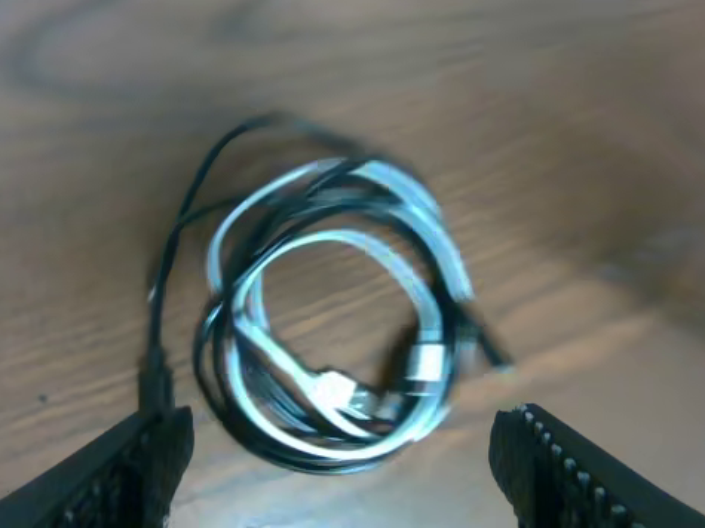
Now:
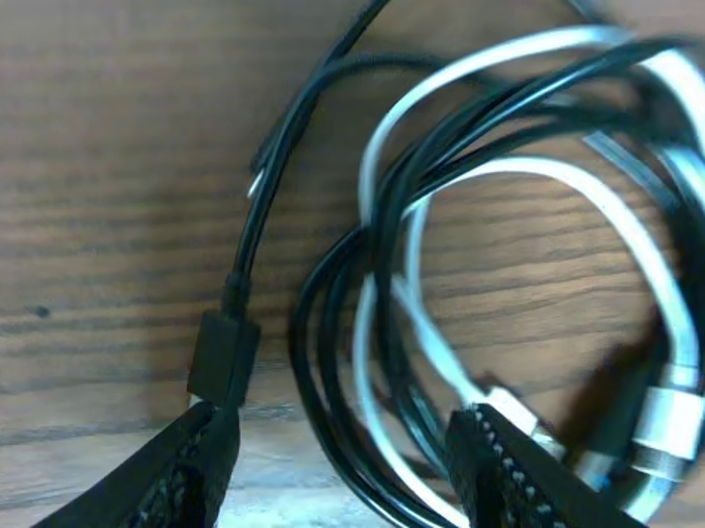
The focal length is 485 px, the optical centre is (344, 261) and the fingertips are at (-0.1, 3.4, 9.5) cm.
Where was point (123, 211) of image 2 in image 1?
[80, 328]
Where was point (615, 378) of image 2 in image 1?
[403, 348]
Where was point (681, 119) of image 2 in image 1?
[392, 194]
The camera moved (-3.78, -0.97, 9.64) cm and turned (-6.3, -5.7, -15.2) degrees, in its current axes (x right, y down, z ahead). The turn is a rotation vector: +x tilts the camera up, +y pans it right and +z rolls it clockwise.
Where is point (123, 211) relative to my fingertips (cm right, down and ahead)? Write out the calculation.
Same point in image 1: (80, 328)
Lens distortion: small, but there's too little parallax to triangulate reliably
Depth by eye ≈ 12.3 cm
Right of the camera = (x - centre x) * depth / focal length = (123 - 344) * 12.3 / 485 = -5.6 cm
Down from the camera = (y - centre y) * depth / focal length = (211 - 261) * 12.3 / 485 = -1.3 cm
From the fingertips = (right, down, depth) - fingertips = (-5.6, -1.3, 12.3) - (-0.1, 3.4, 9.5) = (-5.5, -4.7, 2.8) cm
Would the fingertips close on that exact spot? no
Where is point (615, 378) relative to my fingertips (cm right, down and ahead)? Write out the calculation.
Same point in image 1: (403, 348)
Lens distortion: small
With the camera's turn undone = (403, 348) rotated by (6.3, 5.7, 15.2) degrees = (433, 314)
Parallax in x = 433 - 615 = -182 px
Pixels from centre = 433 - 344 = 89 px
Depth = (focal length * move right - pixels from centre * move ahead) / parallax = (485 * (-3.78) - 89 * 9.64) / (-182) = (-1833.3 - 857.96) / (-182) = -2691.26 / (-182) = 14.8 cm
Right of the camera = (x - centre x) * depth / focal length = (615 - 344) * 14.8 / 485 = 8.3 cm
Down from the camera = (y - centre y) * depth / focal length = (378 - 261) * 14.8 / 485 = 3.6 cm
From the fingertips = (right, down, depth) - fingertips = (8.3, 3.6, 14.8) - (-0.1, 3.4, 9.5) = (8.4, 0.2, 5.3) cm
Would the fingertips close on that exact spot? no
